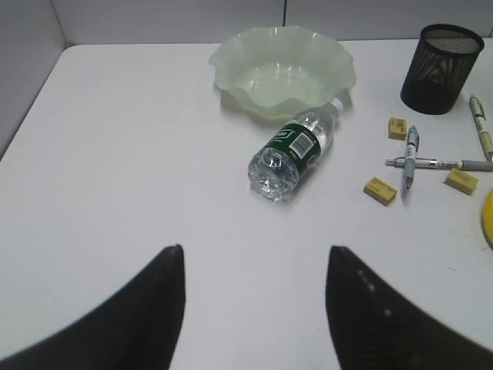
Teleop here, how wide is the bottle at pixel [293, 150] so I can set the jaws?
Somewhere near 63 millimetres.

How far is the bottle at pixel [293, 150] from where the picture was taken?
421 millimetres.

